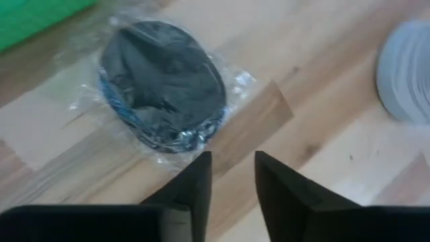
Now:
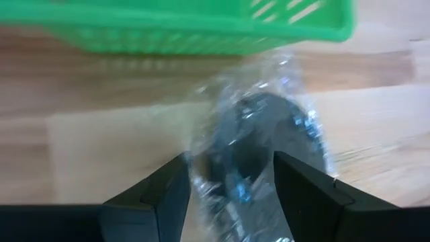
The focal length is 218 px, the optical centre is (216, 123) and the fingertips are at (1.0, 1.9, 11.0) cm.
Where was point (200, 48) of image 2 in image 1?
[46, 19]
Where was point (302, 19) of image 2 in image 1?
out of view
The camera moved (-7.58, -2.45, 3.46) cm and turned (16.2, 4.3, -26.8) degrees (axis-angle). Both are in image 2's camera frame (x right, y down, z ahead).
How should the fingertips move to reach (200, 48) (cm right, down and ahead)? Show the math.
Match in image 1: (46, 19)
Lens distortion: small
Corrected for the turn = (46, 19) rotated by (-16.2, -4.3, 26.8) degrees = (91, 21)
Shift in x = 91 - 200 = -109 px
Pixels from centre = 91 - 216 = -125 px
Depth = (focal length * move right - pixels from centre * move ahead) / shift = (218 * (-7.58) - (-125) * 3.46) / (-109) = (-1652.44 - (-432.5)) / (-109) = -1219.94 / (-109) = 11.2 cm
Right of the camera = (x - centre x) * depth / focal length = (200 - 216) * 11.2 / 218 = -0.8 cm
Down from the camera = (y - centre y) * depth / focal length = (48 - 123) * 11.2 / 218 = -3.9 cm
Offset = (right, down, depth) - fingertips = (-0.8, -3.9, 11.2) - (1.0, 1.9, 11.0) = (-1.8, -5.8, 0.2) cm
Would closing now pinch that exact spot? no
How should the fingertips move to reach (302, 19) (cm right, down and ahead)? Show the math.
Match in image 1: out of view, so can't triangulate
Estimated depth ≈ 9.2 cm
Right of the camera = (x - centre x) * depth / focal length = (302 - 216) * 9.2 / 218 = 3.6 cm
Down from the camera = (y - centre y) * depth / focal length = (19 - 123) * 9.2 / 218 = -4.4 cm
Offset = (right, down, depth) - fingertips = (3.6, -4.4, 9.2) - (1.0, 1.9, 11.0) = (2.6, -6.3, -1.8) cm
Would closing now pinch that exact spot? no
